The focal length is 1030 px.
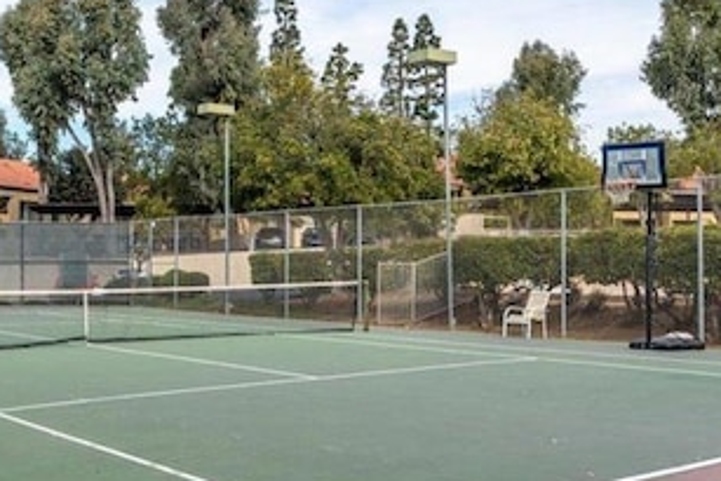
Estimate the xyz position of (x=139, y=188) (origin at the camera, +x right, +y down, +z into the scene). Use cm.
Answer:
(-989, -232, 4561)

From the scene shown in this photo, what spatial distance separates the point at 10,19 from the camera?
3715cm

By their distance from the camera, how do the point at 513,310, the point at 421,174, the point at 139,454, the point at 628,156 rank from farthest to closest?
the point at 421,174 > the point at 513,310 > the point at 628,156 > the point at 139,454

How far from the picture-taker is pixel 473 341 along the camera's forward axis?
17.8m

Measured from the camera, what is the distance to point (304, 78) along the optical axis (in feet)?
120

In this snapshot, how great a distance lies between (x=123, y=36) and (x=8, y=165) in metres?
28.1

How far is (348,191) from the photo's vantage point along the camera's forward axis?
3106cm

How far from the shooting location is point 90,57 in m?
36.9

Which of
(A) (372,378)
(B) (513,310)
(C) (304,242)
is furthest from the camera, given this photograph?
(C) (304,242)

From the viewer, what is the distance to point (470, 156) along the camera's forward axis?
35119 mm

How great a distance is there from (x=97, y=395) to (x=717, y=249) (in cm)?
1078

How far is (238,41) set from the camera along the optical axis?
36761mm

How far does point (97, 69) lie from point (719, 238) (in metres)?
25.7

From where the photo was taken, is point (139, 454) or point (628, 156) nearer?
point (139, 454)

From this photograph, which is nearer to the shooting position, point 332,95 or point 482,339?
point 482,339

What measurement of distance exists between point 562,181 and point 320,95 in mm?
8431

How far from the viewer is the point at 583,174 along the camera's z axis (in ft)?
116

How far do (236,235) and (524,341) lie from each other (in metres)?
11.0

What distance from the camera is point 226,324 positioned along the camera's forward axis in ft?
71.6

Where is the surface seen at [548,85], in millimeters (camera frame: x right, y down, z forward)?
(10224, -8527, 58232)

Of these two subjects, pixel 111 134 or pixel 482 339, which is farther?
pixel 111 134

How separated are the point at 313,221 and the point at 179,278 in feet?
17.9

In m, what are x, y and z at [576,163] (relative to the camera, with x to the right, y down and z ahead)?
(7.14, -2.59, 35.45)
